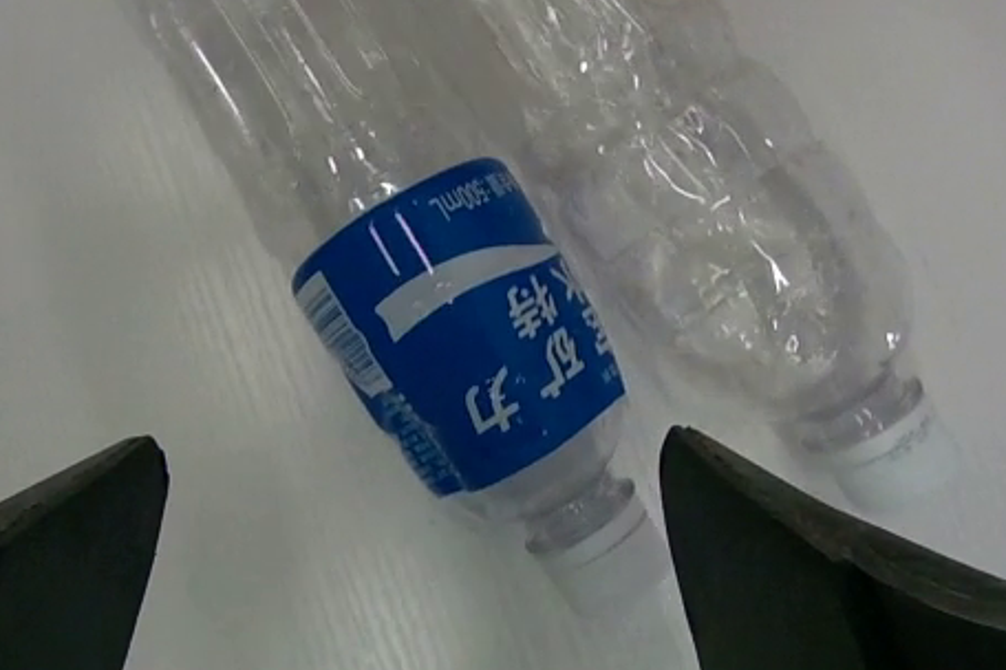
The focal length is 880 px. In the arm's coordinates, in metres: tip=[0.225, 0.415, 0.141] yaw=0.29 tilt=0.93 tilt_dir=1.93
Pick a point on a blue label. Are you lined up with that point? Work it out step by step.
Blue label: pixel (453, 316)
Where the gripper would land, going straight down: (438, 434)
Gap right in the image ≈ 0.004 m
Gap up in the image ≈ 0.027 m
Image right, in the arm's axes = (cos(yaw), sin(yaw)) = (cos(0.29), sin(0.29)) = (0.958, 0.286)
Image up, in the arm's axes = (-sin(yaw), cos(yaw)) = (-0.286, 0.958)
Move = gap right · image right + gap up · image up = 0.004 · (0.958, 0.286) + 0.027 · (-0.286, 0.958) = (-0.004, 0.027) m
Goal = tip + move = (0.225, 0.415) + (-0.004, 0.027) = (0.221, 0.442) m
Distance to move = √((-0.004)² + 0.027²) = 0.027 m
Lined up (within 0.02 m)? 0.027 ≥ 0.02, so no
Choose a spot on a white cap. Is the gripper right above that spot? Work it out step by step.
White cap: pixel (910, 459)
Where the gripper would land, going straight down: (438, 434)
Gap right in the image ≈ 0.116 m
Gap up in the image ≈ -0.009 m
Image right, in the arm's axes = (cos(yaw), sin(yaw)) = (cos(0.29), sin(0.29)) = (0.958, 0.286)
Image up, in the arm's axes = (-sin(yaw), cos(yaw)) = (-0.286, 0.958)
Move = gap right · image right + gap up · image up = 0.116 · (0.958, 0.286) + (-0.009) · (-0.286, 0.958) = (0.114, 0.025) m
Goal = tip + move = (0.225, 0.415) + (0.114, 0.025) = (0.339, 0.440) m
Distance to move = √(0.114² + 0.025²) = 0.117 m
Lined up (within 0.02 m)? 0.117 ≥ 0.02, so no
